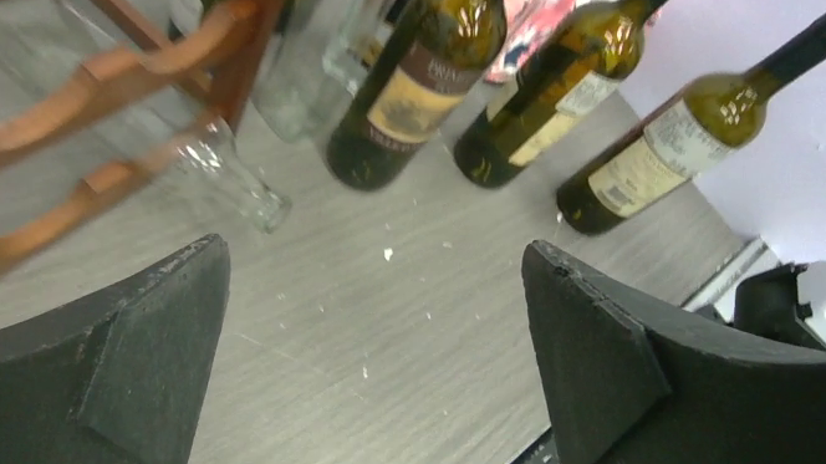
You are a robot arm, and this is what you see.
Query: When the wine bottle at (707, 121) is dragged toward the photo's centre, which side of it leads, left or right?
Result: left
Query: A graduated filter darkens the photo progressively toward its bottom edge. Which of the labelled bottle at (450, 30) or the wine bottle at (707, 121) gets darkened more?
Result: the wine bottle
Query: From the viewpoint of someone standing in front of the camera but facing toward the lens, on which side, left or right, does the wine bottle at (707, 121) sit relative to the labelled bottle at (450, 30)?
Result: left
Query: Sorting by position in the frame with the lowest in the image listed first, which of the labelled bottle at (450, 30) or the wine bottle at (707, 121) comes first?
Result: the wine bottle
